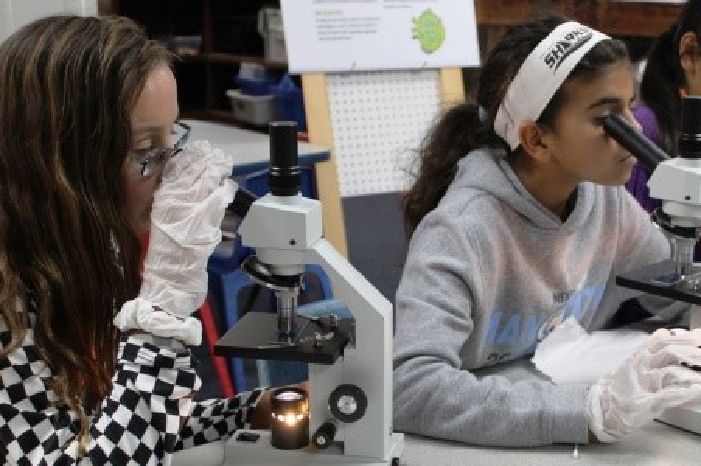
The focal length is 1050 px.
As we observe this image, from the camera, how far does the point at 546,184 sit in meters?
1.54

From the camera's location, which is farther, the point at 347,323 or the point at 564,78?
the point at 564,78

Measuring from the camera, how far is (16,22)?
229 cm

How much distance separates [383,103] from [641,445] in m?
2.16

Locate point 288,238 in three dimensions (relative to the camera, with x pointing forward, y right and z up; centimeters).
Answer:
(105, -6, -1)

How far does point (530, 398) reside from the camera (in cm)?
122

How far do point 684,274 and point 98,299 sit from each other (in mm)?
718

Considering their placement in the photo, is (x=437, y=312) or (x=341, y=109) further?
(x=341, y=109)

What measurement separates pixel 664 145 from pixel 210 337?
1.27 metres

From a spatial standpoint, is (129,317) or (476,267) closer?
(129,317)

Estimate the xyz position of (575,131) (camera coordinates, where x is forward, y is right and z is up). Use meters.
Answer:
(1.48, 0.32, 0.14)

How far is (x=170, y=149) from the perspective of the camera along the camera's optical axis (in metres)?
1.16

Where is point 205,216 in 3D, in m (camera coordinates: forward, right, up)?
(1.07, -0.15, 0.02)

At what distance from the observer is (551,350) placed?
147 cm

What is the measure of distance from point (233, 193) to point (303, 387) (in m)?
0.27

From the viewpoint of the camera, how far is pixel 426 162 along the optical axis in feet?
5.37

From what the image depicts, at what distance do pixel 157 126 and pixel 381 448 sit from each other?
1.41ft

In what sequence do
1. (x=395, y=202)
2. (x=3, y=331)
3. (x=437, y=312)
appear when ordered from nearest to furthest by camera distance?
(x=3, y=331)
(x=437, y=312)
(x=395, y=202)

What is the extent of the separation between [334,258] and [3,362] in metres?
0.34

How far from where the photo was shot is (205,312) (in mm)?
2648

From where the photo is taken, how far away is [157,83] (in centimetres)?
116

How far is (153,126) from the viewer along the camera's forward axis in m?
1.17

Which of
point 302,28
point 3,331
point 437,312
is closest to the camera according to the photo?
point 3,331
